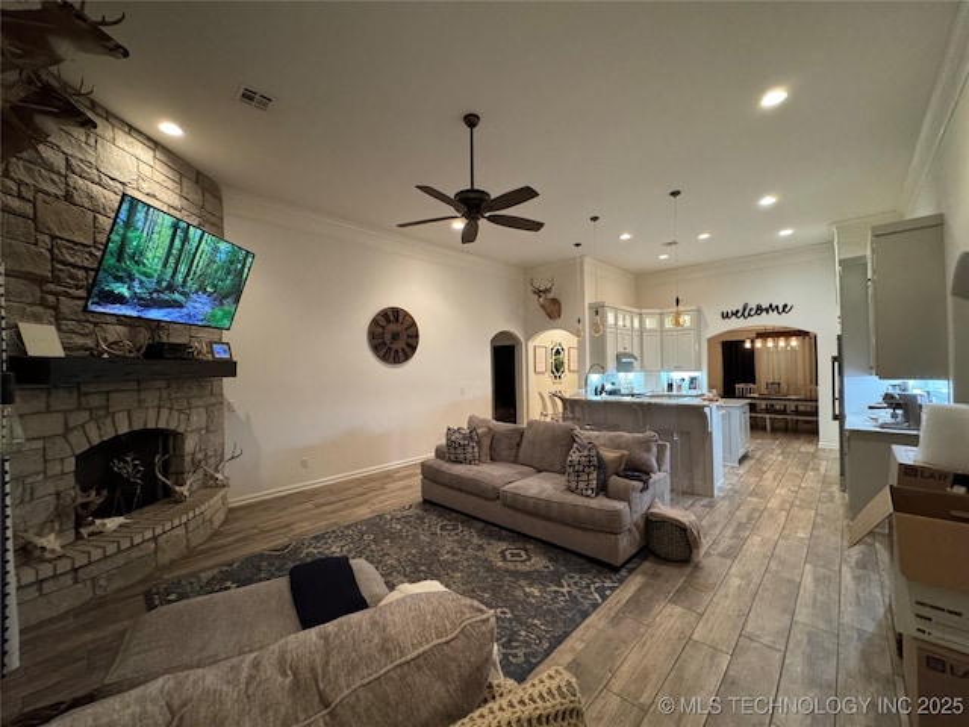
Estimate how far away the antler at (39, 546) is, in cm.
255.1
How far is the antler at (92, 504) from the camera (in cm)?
288.9
